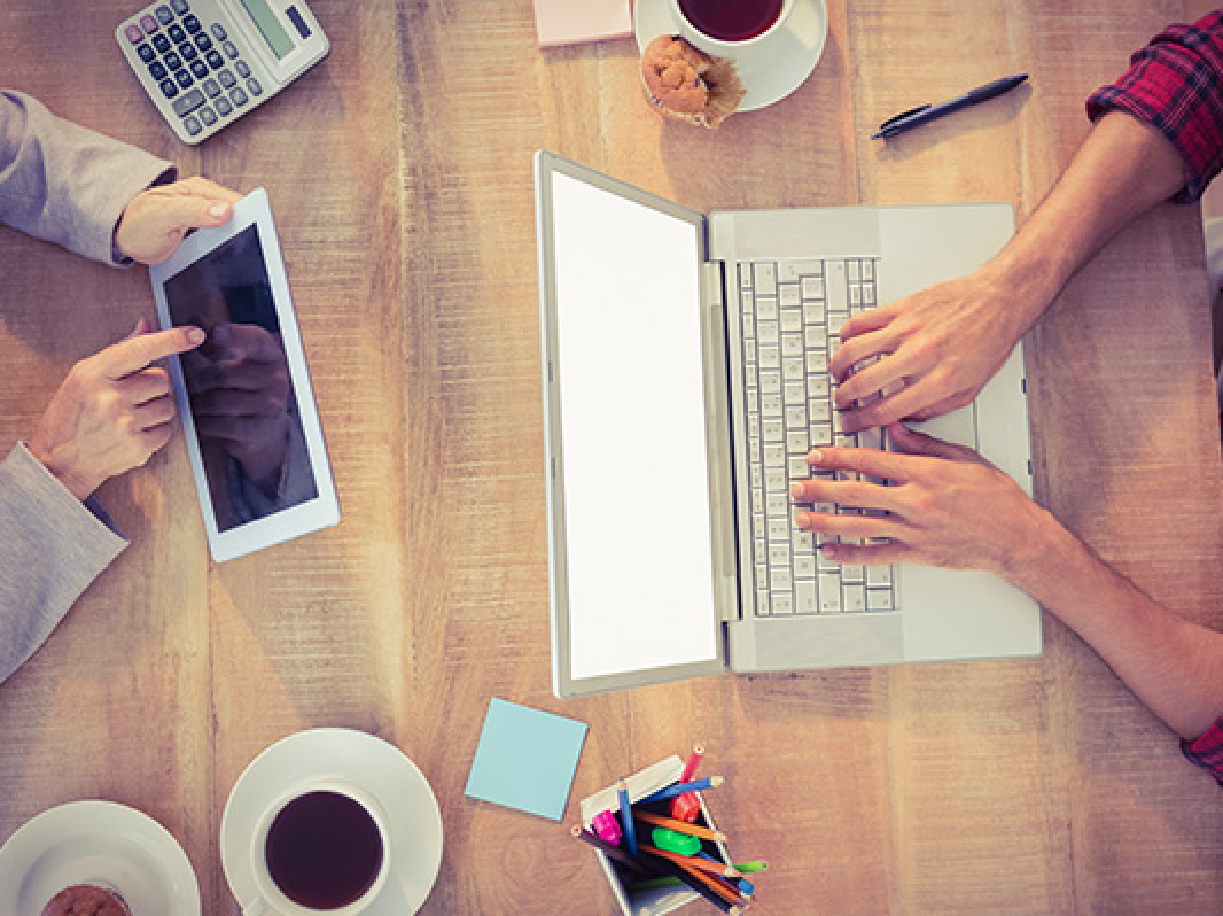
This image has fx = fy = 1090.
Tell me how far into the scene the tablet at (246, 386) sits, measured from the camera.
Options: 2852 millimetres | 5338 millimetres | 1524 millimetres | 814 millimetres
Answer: 814 millimetres
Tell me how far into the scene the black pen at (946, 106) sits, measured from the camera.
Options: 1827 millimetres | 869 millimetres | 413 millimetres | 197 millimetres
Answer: 869 millimetres
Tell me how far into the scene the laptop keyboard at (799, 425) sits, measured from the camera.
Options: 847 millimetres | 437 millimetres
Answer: 847 millimetres
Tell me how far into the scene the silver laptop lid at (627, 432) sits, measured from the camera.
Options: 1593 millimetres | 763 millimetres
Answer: 763 millimetres
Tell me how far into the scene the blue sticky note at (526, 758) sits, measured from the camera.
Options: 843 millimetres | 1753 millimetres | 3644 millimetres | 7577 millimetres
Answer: 843 millimetres
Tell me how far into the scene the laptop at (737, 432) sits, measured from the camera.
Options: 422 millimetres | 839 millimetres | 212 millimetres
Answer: 839 millimetres
